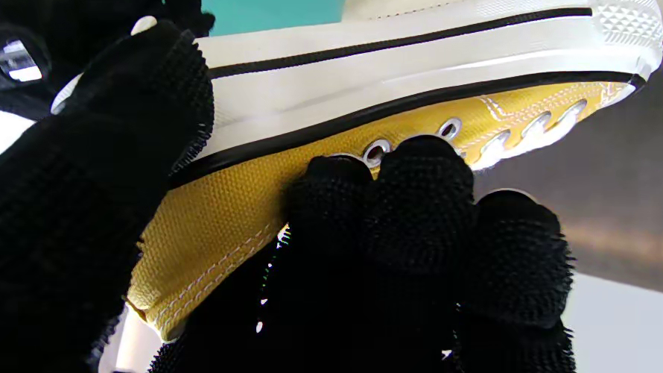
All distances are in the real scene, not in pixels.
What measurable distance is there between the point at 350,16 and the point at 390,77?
391 mm

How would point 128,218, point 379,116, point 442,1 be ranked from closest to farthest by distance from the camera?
1. point 128,218
2. point 379,116
3. point 442,1

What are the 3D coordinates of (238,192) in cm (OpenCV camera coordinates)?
(-2.5, 0.2, 10.4)

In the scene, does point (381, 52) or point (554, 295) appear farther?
point (381, 52)

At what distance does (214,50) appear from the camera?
10.7cm

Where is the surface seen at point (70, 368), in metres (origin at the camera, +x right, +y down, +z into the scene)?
(-0.034, 0.024, 0.048)

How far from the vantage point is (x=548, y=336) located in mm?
95

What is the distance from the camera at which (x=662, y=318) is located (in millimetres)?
352

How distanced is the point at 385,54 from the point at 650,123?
13.91 inches

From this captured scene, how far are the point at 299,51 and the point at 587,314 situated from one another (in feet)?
1.26

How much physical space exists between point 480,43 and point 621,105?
332 mm

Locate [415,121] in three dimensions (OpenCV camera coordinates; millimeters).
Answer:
(25, -20, 132)

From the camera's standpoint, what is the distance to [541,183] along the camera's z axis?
1.437 ft

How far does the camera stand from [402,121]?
5.08 inches

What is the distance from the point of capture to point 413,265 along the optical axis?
0.09 meters

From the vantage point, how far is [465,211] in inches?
3.71

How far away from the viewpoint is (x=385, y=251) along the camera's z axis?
3.73 inches

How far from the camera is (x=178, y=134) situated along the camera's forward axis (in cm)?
6.9

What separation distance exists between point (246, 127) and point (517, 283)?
0.07m

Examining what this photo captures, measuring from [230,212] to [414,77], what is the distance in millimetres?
70

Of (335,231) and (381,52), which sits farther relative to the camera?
(381,52)

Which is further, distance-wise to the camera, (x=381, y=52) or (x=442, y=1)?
(x=442, y=1)

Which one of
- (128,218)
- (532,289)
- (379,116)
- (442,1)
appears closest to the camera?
(128,218)
